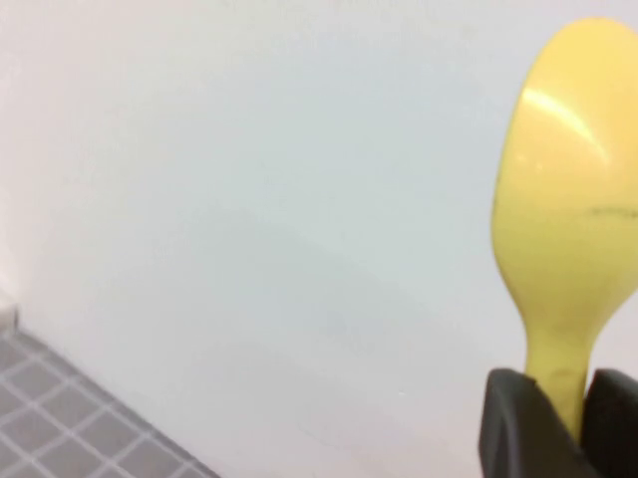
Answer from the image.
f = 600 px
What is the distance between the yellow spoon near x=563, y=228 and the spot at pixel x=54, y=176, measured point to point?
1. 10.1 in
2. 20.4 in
2
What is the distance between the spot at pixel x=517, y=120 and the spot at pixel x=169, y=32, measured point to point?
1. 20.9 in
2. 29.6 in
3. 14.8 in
3
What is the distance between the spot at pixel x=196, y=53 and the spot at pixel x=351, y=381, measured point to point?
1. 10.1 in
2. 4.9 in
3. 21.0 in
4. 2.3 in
1
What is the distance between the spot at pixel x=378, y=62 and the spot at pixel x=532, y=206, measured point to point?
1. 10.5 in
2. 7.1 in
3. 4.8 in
1
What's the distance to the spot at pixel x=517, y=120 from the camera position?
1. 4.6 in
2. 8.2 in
1
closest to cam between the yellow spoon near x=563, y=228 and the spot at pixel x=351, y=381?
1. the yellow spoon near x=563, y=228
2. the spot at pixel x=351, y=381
1
